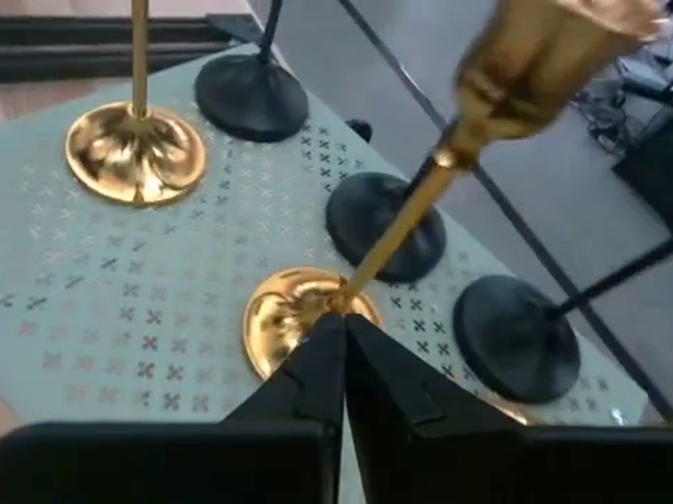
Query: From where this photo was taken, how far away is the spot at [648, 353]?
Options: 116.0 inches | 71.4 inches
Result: 71.4 inches
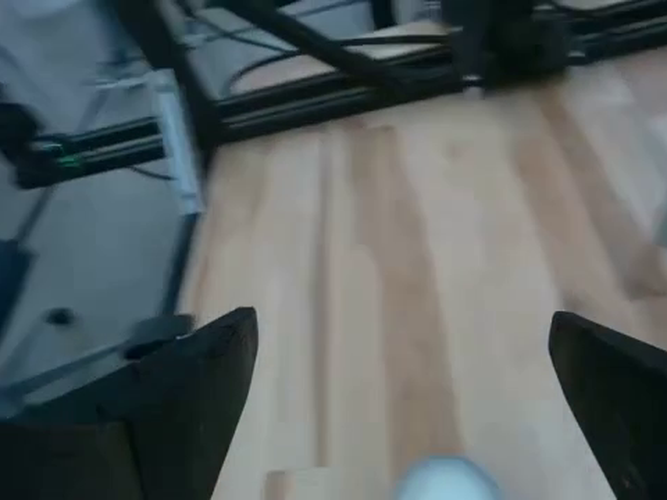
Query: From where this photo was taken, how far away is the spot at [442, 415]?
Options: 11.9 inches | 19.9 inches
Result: 11.9 inches
